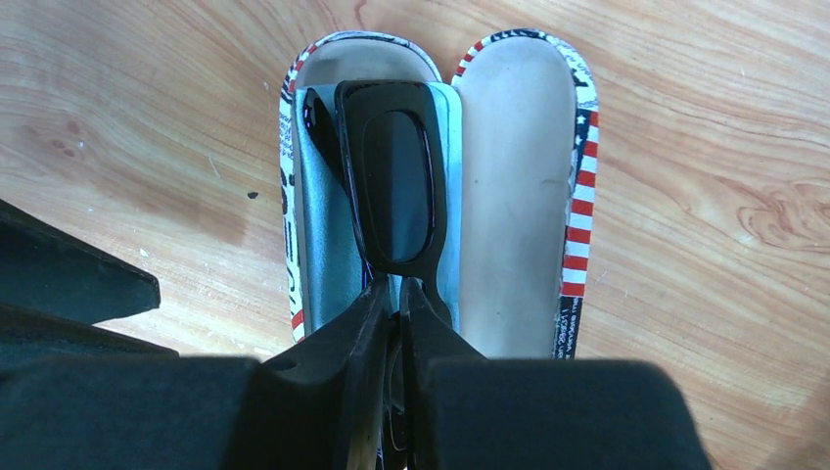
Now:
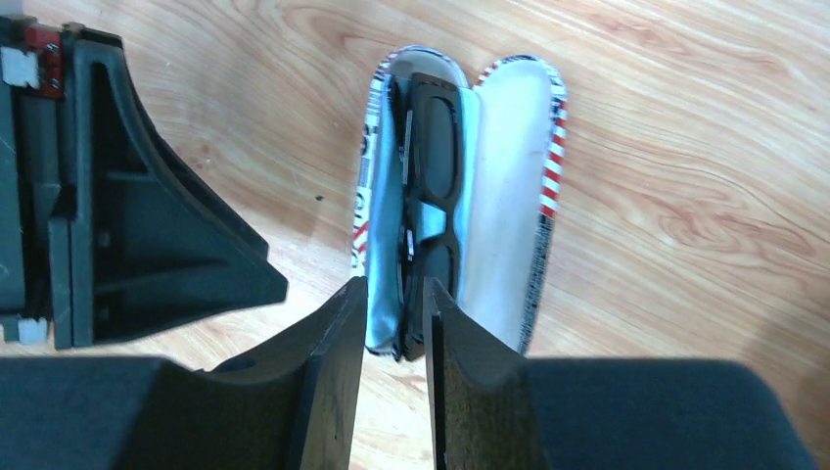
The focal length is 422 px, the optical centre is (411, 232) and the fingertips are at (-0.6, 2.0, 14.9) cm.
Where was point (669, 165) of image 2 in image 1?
[762, 135]
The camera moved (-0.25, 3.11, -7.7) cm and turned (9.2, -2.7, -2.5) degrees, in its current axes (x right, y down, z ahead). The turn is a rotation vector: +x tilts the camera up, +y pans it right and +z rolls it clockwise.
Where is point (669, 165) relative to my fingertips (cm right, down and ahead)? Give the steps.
In image 1: (762, 135)
Lens distortion: small
Corrected for the turn = (762, 135) rotated by (-9.2, 2.7, 2.5) degrees = (792, 218)
Disparity in x = 792 - 669 = 123 px
Pixels from centre = 792 - 411 = 381 px
Depth = (focal length * move right - pixels from centre * move ahead) / disparity = (422 * (-0.25) - 381 * (-7.7)) / 123 = (-105.5 - (-2933.7)) / 123 = 2828.2 / 123 = 23.0 cm
Right of the camera ≈ 14.3 cm
Down from the camera ≈ -3.7 cm
From the fingertips = (right, down, depth) - fingertips = (14.3, -3.7, 23.0) - (-0.6, 2.0, 14.9) = (14.9, -5.7, 8.1) cm
Would the fingertips close on that exact spot? no
